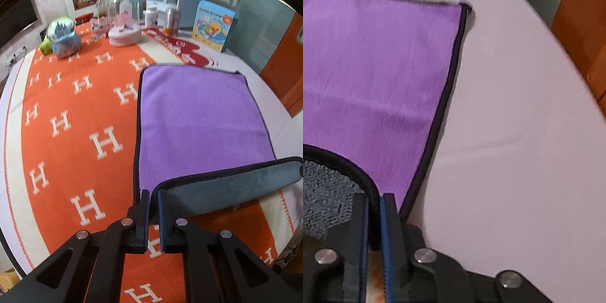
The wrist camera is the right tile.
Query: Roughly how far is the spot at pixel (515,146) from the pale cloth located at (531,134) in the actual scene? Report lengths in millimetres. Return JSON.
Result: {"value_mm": 24}
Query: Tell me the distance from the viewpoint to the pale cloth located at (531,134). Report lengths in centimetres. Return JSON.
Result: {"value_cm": 26.6}
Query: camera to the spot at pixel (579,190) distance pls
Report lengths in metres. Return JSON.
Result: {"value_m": 0.248}
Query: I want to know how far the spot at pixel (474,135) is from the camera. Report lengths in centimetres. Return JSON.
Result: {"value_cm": 25.3}
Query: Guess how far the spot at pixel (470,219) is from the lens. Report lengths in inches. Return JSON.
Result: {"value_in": 8.5}
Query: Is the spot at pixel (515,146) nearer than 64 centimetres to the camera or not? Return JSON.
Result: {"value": true}
